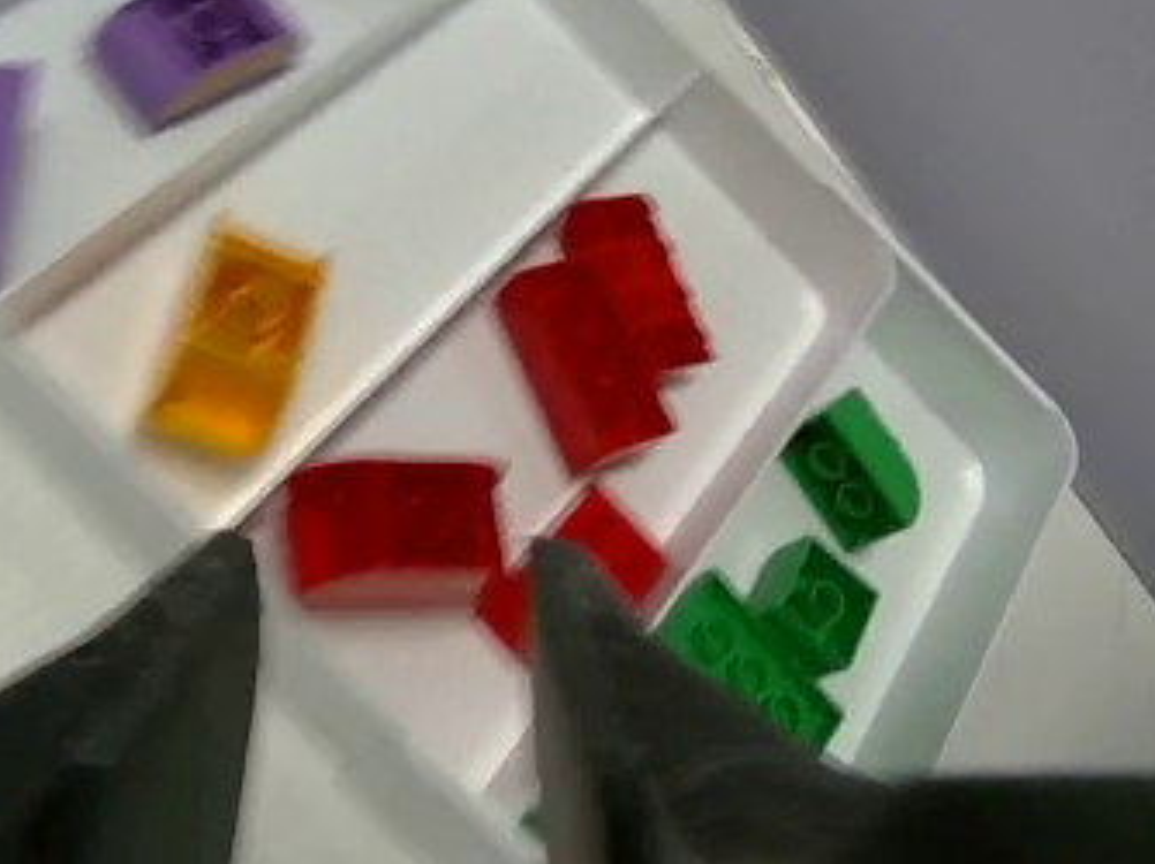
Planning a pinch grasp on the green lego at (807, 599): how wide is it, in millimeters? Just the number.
39

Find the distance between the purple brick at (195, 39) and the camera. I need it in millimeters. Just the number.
406

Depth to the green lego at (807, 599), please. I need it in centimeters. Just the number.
42.7

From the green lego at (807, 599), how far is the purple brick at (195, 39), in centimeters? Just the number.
25.5

